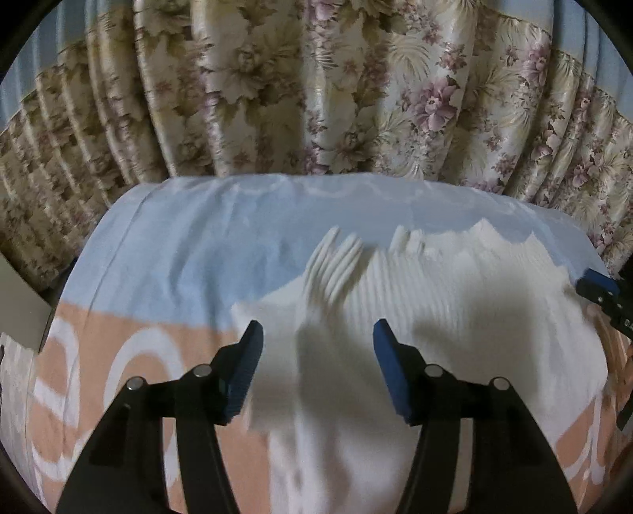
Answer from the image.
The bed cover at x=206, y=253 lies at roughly 24 cm from the camera.
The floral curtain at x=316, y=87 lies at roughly 39 cm from the camera.
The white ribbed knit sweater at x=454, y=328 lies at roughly 18 cm from the camera.
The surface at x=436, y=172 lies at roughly 46 cm from the camera.
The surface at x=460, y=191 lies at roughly 34 cm from the camera.
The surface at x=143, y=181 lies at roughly 47 cm from the camera.
